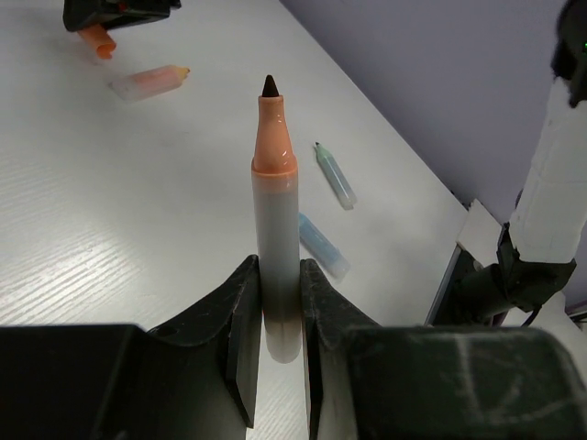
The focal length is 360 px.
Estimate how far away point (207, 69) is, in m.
0.46
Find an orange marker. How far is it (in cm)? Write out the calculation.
Position in the image: (273, 167)
Edges: (256, 219), (297, 218)
Apparent span = sqrt((297 - 256)**2 + (219 - 218)**2) = 41 px
Physical span ~ 1.3 cm
Distance = focal length * physical span / apparent span = 360 * 1.3 / 41 = 11.4 cm
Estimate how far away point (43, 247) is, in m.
0.25
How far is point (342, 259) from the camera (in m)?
0.40
